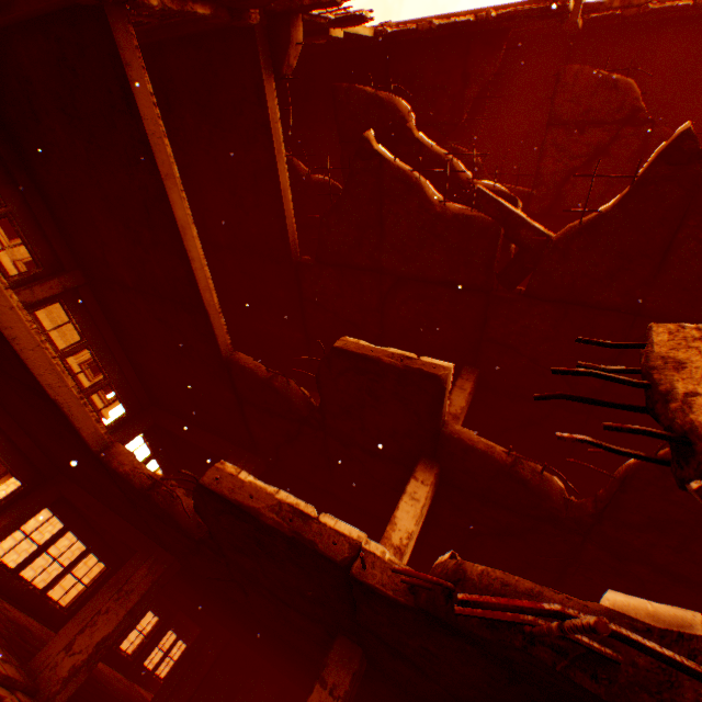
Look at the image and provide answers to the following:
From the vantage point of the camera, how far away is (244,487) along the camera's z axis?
397 centimetres

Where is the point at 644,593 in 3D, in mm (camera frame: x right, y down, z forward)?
(4732, 3918, 5660)

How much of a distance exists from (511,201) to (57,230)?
11.0 m

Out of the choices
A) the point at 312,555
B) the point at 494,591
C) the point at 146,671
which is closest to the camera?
the point at 494,591

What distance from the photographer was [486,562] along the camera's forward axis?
742 cm

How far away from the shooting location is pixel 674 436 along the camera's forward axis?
87 centimetres

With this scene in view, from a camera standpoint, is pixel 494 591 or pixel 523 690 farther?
pixel 523 690

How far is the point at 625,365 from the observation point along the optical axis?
6.82 metres

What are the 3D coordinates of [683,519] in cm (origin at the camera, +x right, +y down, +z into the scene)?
(441, 223, 464)

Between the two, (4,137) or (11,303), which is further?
(4,137)

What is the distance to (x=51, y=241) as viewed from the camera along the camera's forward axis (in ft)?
28.3

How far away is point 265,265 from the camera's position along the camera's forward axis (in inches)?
397

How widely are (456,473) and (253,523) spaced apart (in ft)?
12.5

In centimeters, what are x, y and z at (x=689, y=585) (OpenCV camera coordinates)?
(497, 344, 516)

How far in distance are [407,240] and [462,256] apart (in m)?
1.21

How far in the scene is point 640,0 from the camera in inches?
328

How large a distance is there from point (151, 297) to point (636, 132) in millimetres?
13070

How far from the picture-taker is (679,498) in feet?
14.9

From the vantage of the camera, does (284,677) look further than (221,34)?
Yes

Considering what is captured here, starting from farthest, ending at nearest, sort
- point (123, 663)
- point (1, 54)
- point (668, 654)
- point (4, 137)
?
point (123, 663) > point (4, 137) > point (1, 54) > point (668, 654)

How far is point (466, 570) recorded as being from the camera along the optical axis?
78.0 inches

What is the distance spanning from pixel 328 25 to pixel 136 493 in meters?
10.6

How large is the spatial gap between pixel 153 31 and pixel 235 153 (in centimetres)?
264
